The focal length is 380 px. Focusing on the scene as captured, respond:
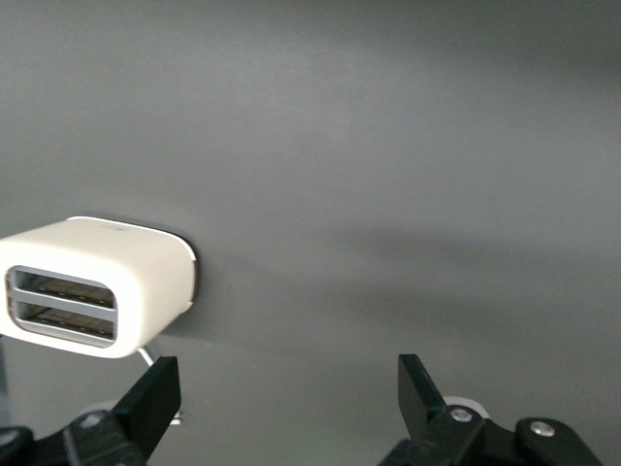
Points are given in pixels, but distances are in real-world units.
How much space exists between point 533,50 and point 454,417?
0.506 meters

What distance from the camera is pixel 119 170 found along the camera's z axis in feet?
1.878

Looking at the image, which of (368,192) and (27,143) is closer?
(368,192)

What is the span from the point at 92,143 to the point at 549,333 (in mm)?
734

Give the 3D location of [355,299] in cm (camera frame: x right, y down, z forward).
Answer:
(6.3, 9.4, 56.7)

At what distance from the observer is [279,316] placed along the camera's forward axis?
0.592m

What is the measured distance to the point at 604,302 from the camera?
516mm

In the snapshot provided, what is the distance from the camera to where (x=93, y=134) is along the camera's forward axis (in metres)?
0.565

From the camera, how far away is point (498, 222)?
1.677ft

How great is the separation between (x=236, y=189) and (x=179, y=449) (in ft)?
1.629

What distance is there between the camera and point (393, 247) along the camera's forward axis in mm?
540

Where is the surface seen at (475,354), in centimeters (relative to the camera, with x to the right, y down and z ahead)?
(24.3, 17.6, 56.1)

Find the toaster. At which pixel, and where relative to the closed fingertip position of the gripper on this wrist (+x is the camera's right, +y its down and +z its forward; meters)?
(92, 286), offset (-0.272, 0.001, 0.314)

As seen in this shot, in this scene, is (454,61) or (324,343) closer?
(454,61)

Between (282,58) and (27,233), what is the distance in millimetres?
405

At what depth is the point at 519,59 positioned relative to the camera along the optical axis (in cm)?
46.2

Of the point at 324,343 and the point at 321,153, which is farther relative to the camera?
the point at 324,343

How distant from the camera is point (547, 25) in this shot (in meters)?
0.449
